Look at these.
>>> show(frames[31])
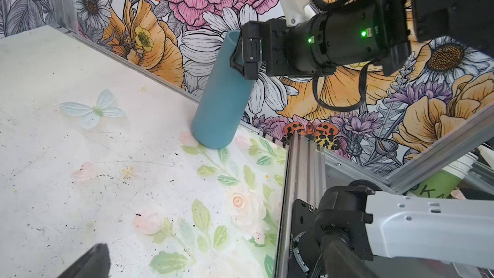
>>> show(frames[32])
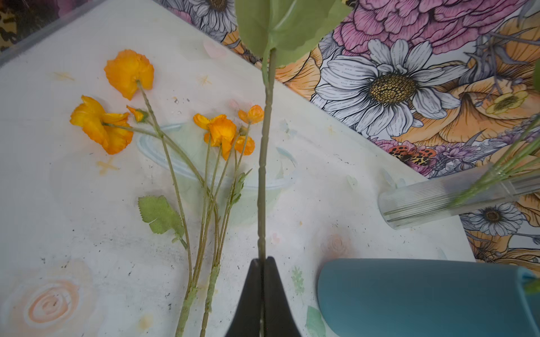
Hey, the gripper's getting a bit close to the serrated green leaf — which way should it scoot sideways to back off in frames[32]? Right
